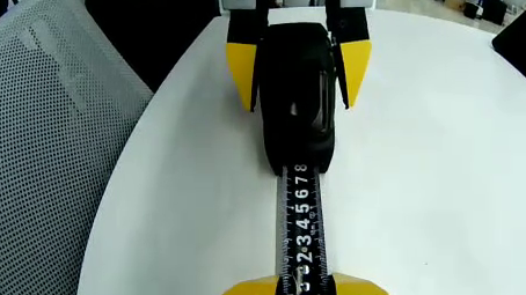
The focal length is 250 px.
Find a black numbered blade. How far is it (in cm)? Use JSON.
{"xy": [305, 262], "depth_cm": 12.4}
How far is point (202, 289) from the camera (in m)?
0.119
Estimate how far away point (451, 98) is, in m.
0.223
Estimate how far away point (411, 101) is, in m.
0.218
